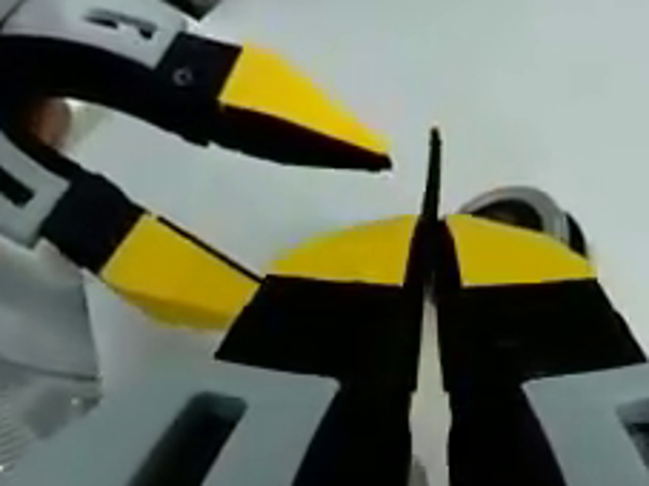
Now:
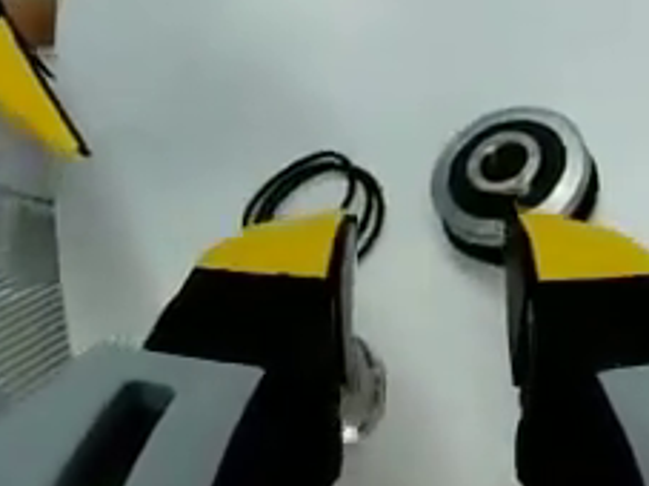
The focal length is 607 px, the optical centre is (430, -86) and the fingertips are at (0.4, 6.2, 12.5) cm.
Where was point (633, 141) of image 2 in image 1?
[619, 192]
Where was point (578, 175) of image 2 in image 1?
[557, 235]
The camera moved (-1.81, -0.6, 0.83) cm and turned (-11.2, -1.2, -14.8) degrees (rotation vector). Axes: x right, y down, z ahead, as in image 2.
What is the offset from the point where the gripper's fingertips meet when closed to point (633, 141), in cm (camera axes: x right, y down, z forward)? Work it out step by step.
In image 1: (619, 192)
Lens distortion: too large to triangulate
Depth by eye ≈ 15.7 cm
Right of the camera ≈ 5.7 cm
Down from the camera ≈ 6.5 cm
Offset = (right, down, depth) - fingertips = (5.7, 6.5, 15.7) - (0.4, 6.2, 12.5) = (5.3, 0.3, 3.2) cm
If I closed now, would that point be between the fingertips? no
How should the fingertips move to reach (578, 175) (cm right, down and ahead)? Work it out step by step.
In image 1: (557, 235)
Lens distortion: too large to triangulate
Depth by eye ≈ 13.5 cm
Right of the camera ≈ 3.6 cm
Down from the camera ≈ 6.4 cm
Offset = (right, down, depth) - fingertips = (3.6, 6.4, 13.5) - (0.4, 6.2, 12.5) = (3.2, 0.2, 1.0) cm
If I closed now, would that point be between the fingertips? maybe
